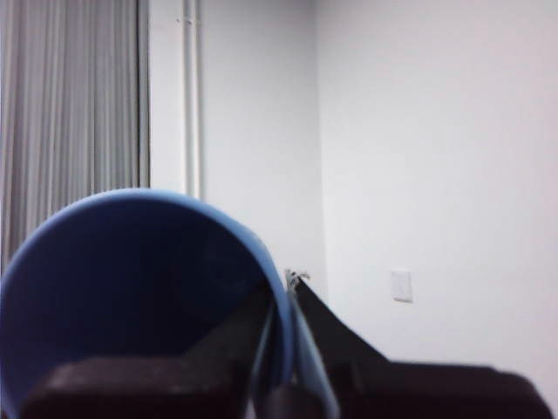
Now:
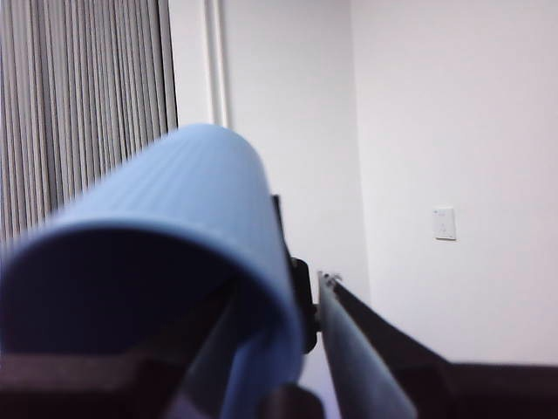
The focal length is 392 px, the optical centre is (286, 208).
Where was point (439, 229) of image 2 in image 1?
[397, 290]
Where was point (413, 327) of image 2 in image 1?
hidden
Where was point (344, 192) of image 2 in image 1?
[309, 249]
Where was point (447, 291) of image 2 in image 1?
[404, 351]
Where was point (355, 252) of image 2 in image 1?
hidden
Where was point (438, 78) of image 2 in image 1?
[396, 153]
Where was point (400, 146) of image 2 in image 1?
[362, 210]
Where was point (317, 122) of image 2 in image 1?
[286, 183]
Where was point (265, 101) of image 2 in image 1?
[238, 161]
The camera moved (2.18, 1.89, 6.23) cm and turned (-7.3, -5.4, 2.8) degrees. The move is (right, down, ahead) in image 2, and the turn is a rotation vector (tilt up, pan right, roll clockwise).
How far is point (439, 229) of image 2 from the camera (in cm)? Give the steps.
Match in image 1: (397, 290)
Lens distortion: small
With the camera's turn undone = (397, 290) rotated by (7.3, 5.4, -2.8) degrees = (439, 234)
Parallax in y = 234 − 229 = 5 px, too small to triangulate
Depth by eye ≈ 122.8 cm
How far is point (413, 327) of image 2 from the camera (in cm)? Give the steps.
Match in image 1: hidden, so can't triangulate
Depth by eye ≈ 137.8 cm
